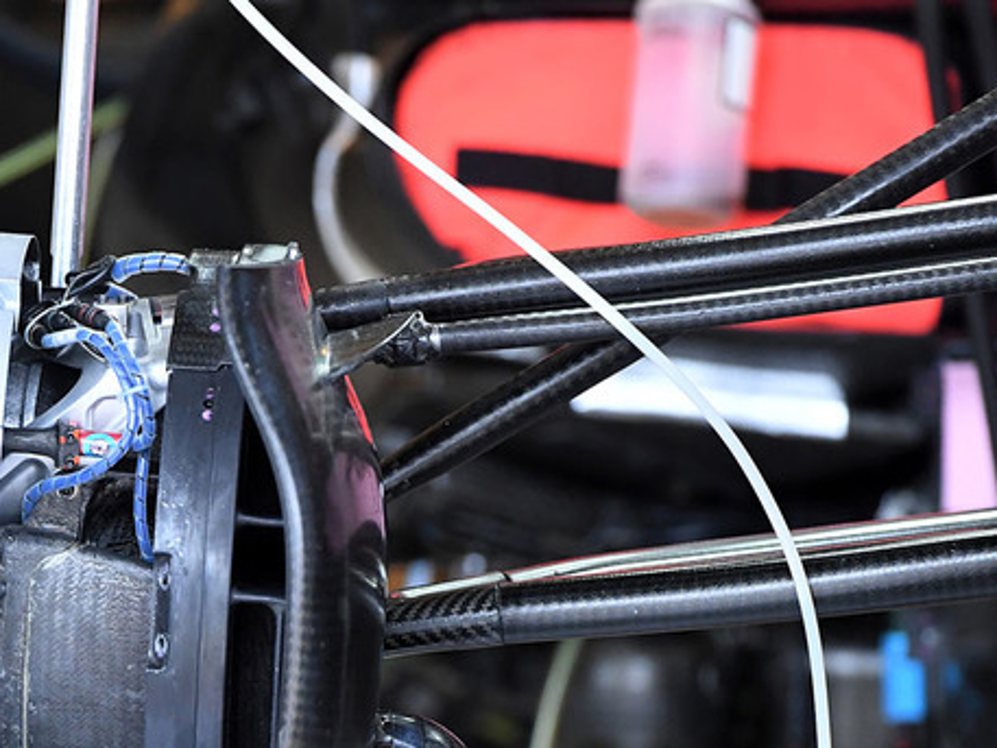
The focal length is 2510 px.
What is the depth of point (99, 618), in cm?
117.1
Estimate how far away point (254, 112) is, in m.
1.869
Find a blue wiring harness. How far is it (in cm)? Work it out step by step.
Location: (121, 367)
Endpoints: (114, 260), (140, 555)
Size in pixels = √((140 − 114)² + (555 − 260)²) = 296 px
Actual size ≈ 13.9 cm
Distance from the camera = focal length × actual size ÷ size in pixels = 2510 × 13.9 ÷ 296 = 117.9 cm
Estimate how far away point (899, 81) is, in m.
1.567
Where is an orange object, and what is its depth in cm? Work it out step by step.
Location: (579, 131)
Endpoints: (395, 127), (928, 127)
Size in pixels = 928 − 395 = 533 px
Actual size ≈ 33.3 cm
Distance from the camera = focal length × actual size ÷ size in pixels = 2510 × 33.3 ÷ 533 = 156.8 cm
